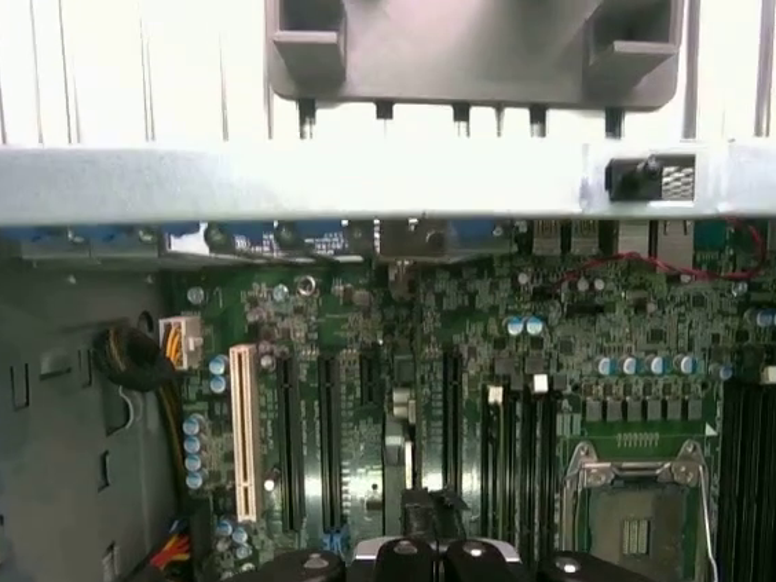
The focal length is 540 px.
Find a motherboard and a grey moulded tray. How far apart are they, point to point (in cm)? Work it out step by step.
Motherboard: at (538, 377), depth ≈ 25.5 cm
Grey moulded tray: at (557, 54), depth ≈ 27.3 cm
Difference in the image plane ≈ 16.4 cm
Depth difference = 27.3 - 25.5 = 1.8 cm
Straight-line distance = √(difference in the image plane² + depth difference²) = √(16.4² + 1.8²) = 16.5 cm
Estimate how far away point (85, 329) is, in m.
0.203
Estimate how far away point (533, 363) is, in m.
0.269
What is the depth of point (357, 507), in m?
0.277
